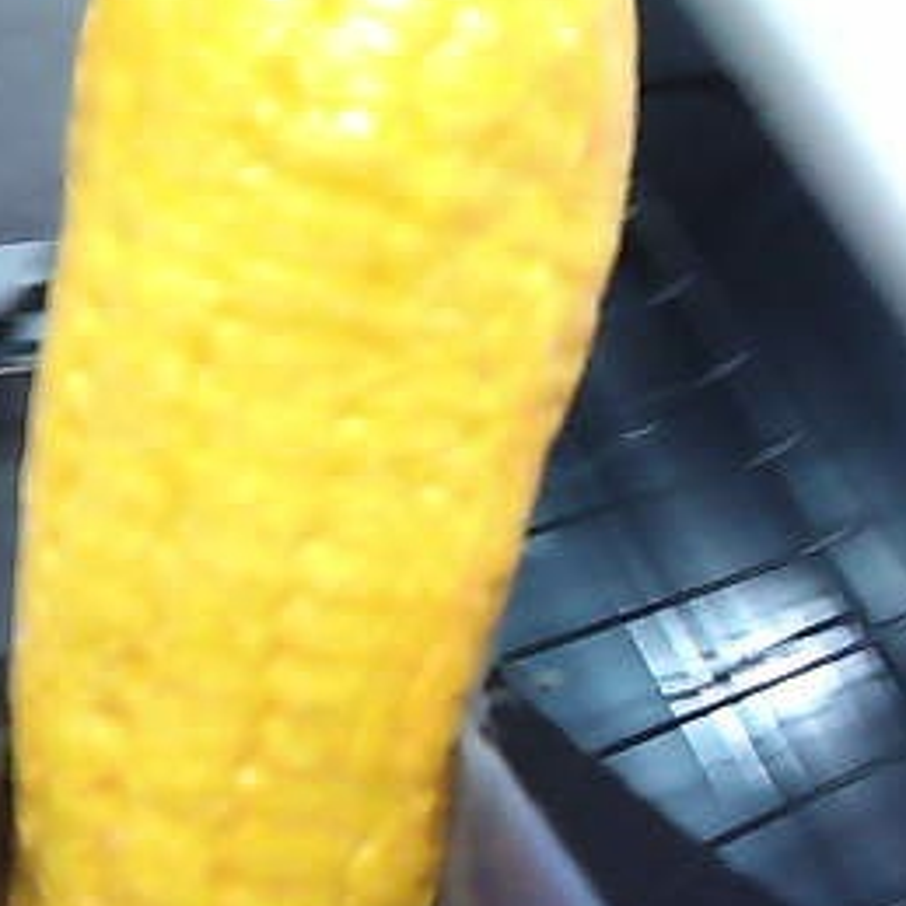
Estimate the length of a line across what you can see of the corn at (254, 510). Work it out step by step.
Real size ≈ 3.4 cm
Opposite edges: (21, 480), (520, 545)
Size in pixels = √((520 - 21)² + (545 - 480)²) = 503 px
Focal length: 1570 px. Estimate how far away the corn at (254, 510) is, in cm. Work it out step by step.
Distance from the camera = focal length × real size / size in pixels = 1570 × 3.4 / 503 = 10.6 cm
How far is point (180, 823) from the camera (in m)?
0.104
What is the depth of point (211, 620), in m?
0.100
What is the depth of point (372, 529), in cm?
9.9
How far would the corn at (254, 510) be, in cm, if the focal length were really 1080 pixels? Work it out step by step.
Distance from the camera = focal length × real size / size in pixels = 1080 × 3.4 / 503 = 7.3 cm
